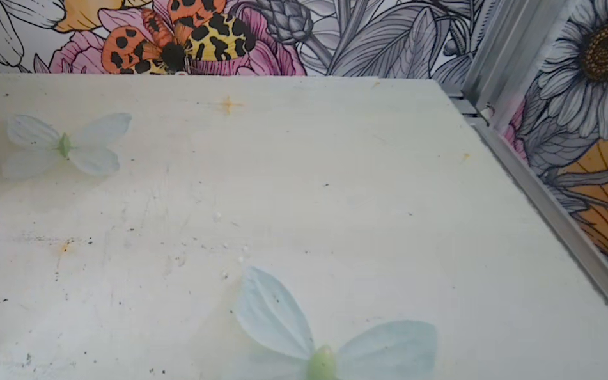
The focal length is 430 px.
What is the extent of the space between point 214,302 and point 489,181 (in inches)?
8.97

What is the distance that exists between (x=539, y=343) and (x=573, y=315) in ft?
0.105

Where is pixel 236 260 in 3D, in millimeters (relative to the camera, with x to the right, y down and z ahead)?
(-42, 40, 259)

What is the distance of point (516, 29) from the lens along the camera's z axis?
46.4cm

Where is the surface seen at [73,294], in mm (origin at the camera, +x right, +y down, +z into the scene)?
(-128, 55, 215)

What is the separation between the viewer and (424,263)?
29.0 cm

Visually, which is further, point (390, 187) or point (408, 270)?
point (390, 187)

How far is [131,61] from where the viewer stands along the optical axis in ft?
1.366

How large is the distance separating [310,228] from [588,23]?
0.291 meters

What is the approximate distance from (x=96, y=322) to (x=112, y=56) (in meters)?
0.292

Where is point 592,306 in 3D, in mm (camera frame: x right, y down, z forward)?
(153, 62, 294)

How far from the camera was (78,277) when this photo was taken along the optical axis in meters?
0.223

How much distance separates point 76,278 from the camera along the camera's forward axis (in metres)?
0.222

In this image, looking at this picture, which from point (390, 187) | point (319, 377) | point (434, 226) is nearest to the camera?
point (319, 377)

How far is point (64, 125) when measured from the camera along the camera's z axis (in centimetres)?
32.0

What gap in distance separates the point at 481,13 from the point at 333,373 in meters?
0.371

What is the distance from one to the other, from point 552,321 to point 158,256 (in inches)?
8.66

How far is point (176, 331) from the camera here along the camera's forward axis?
0.215 m

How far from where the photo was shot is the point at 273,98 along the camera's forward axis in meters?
0.401

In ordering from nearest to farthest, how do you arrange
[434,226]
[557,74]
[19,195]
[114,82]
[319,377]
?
[319,377] < [19,195] < [434,226] < [114,82] < [557,74]

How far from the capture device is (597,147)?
41.3cm

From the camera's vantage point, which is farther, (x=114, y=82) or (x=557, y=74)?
(x=557, y=74)
